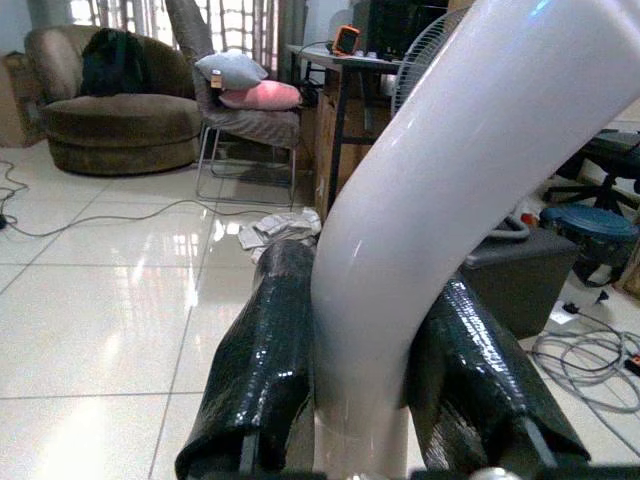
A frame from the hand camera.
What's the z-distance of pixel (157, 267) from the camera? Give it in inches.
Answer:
Roughly 49.4 inches
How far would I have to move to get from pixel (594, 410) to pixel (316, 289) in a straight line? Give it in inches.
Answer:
Roughly 42.8 inches
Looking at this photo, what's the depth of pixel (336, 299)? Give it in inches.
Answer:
Roughly 2.6 inches
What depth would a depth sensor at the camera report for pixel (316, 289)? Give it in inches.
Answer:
Roughly 2.7 inches
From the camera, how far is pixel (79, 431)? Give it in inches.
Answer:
Roughly 30.2 inches
